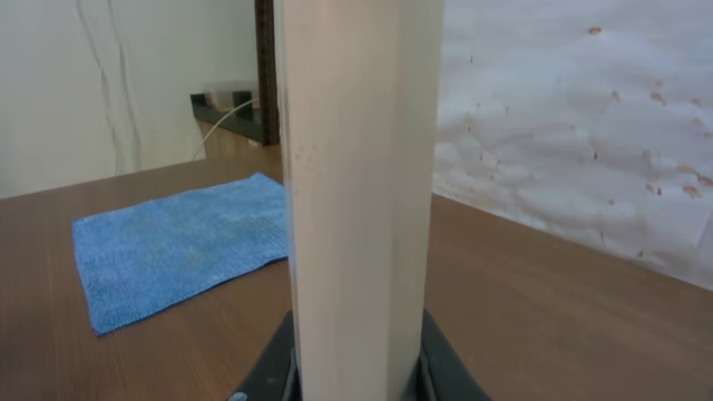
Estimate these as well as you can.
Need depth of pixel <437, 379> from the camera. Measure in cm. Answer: 6.9 cm
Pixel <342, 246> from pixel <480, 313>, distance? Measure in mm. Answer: 331 mm
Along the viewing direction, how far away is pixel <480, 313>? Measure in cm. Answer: 35.0 cm
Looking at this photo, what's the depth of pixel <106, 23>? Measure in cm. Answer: 143.0 cm
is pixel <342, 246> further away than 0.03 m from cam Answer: yes
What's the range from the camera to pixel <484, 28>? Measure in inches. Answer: 19.7 in
